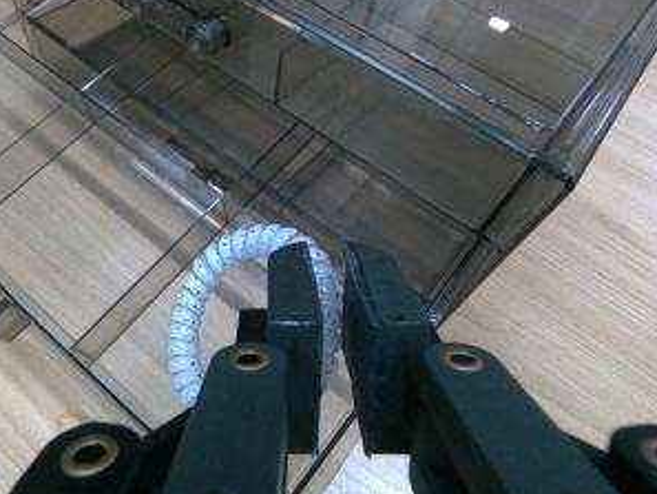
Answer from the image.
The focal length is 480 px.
**Question:** Which is closest to the camera between the spot at pixel (54,109) and the spot at pixel (304,379)?
**Answer:** the spot at pixel (304,379)

**Question:** Is the spot at pixel (587,388) further back in the scene than the spot at pixel (27,47)? Return a boolean.
**Answer:** false

**Question:** Please report the distance between the lens and the spot at pixel (98,313). Round it.
**Answer:** roughly 18 centimeters

**Question:** Checking: how far is the spot at pixel (246,202) from the spot at pixel (27,47)? Round it.
**Answer:** roughly 16 centimeters

**Question:** The spot at pixel (246,202): less than 9 centimeters from camera? Return a boolean.
**Answer:** false

